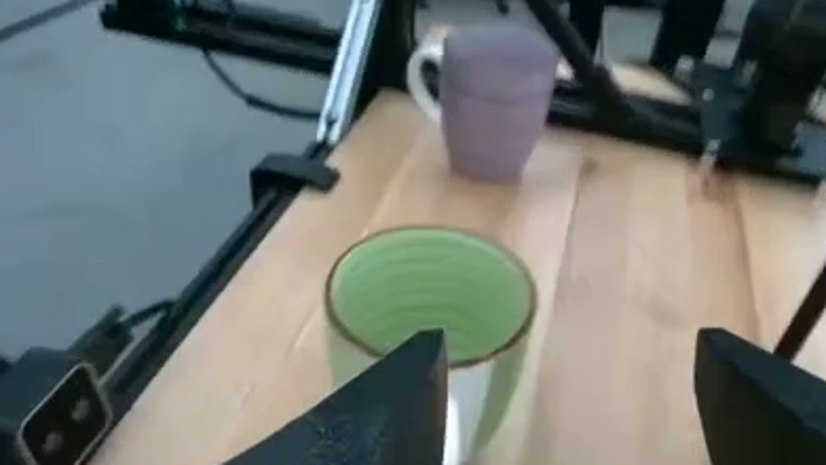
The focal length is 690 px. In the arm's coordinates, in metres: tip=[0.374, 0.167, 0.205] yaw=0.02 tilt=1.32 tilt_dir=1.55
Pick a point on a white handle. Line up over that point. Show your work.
White handle: pixel (427, 53)
Spot straight below the gripper: below the picture
Gap right in the picture ~ -0.059 m
Gap up in the picture ~ 0.423 m
Picture right, in the arm's axes = (cos(yaw), sin(yaw)) = (cos(0.02), sin(0.02)) = (1.000, 0.020)
Picture up, in the arm's axes = (-sin(yaw), cos(yaw)) = (-0.020, 1.000)
Move = gap right * picture right + gap up * picture up = -0.059 * (1.000, 0.020) + 0.423 * (-0.020, 1.000) = (-0.067, 0.422) m
New position = tip + move = (0.374, 0.167) + (-0.067, 0.422) = (0.307, 0.589) m
Length of the move = sqrt((-0.067)**2 + 0.422**2) = 0.427 m
Lined up before the move (within 0.02 m)? 0.427 >= 0.02, so no
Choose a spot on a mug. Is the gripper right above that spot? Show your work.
Mug: pixel (499, 60)
Spot straight below the gripper: below the picture
Gap right in the picture ~ -0.005 m
Gap up in the picture ~ 0.399 m
Picture right, in the arm's axes = (cos(yaw), sin(yaw)) = (cos(0.02), sin(0.02)) = (1.000, 0.020)
Picture up, in the arm's axes = (-sin(yaw), cos(yaw)) = (-0.020, 1.000)
Move = gap right * picture right + gap up * picture up = -0.005 * (1.000, 0.020) + 0.399 * (-0.020, 1.000) = (-0.013, 0.399) m
New position = tip + move = (0.374, 0.167) + (-0.013, 0.399) = (0.361, 0.566) m
Length of the move = sqrt((-0.013)**2 + 0.399**2) = 0.399 m
Lined up (within 0.02 m)? 0.399 >= 0.02, so no
